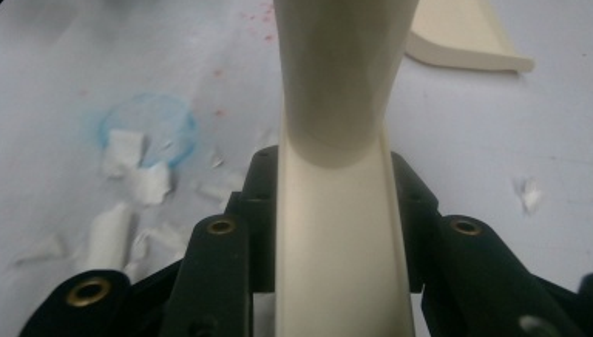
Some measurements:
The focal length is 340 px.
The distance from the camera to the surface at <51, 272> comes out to 132 millimetres.
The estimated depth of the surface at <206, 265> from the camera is 62 millimetres.
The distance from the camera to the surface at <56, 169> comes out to 152 millimetres.
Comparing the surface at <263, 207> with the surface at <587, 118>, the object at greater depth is the surface at <587, 118>.
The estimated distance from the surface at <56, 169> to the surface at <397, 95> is 189 millimetres.
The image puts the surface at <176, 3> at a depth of 217 millimetres.
